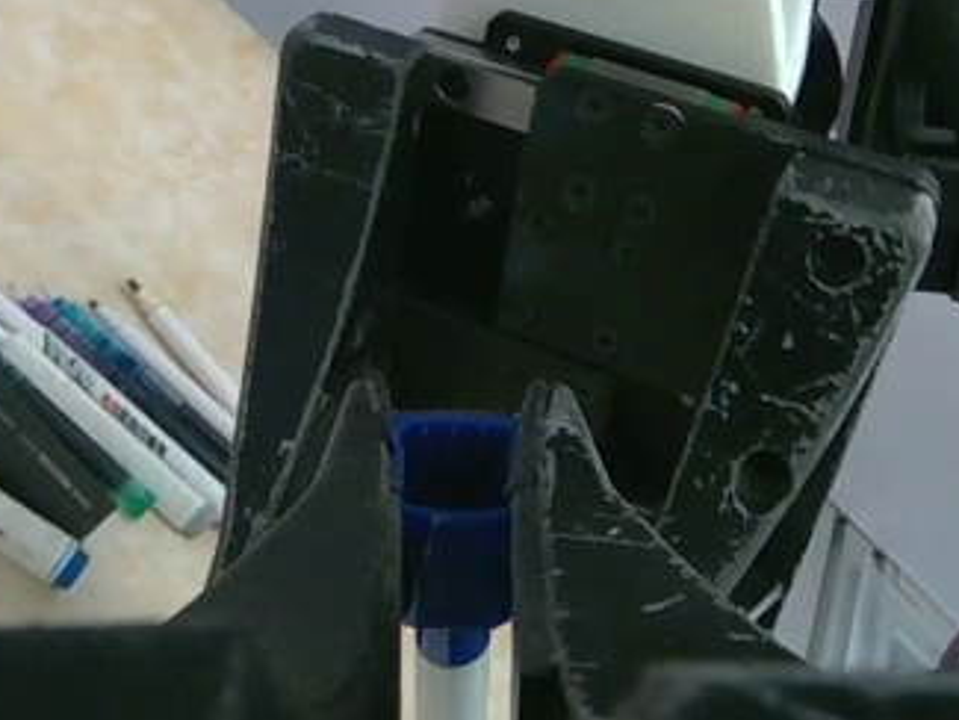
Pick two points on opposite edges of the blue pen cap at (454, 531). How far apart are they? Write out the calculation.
True span ≈ 2.4 cm
Edge pixels: (454, 414), (454, 665)
Span in pixels = 665 − 414 = 251 px
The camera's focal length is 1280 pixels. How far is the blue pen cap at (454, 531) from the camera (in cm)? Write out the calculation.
Distance from the camera = focal length × true span / span in pixels = 1280 × 2.4 / 251 = 12.2 cm
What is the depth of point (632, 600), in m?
0.086
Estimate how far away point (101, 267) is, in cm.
49.9
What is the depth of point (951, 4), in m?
0.244
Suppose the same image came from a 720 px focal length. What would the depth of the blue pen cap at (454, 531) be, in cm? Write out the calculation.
Distance from the camera = focal length × true span / span in pixels = 720 × 2.4 / 251 = 6.9 cm
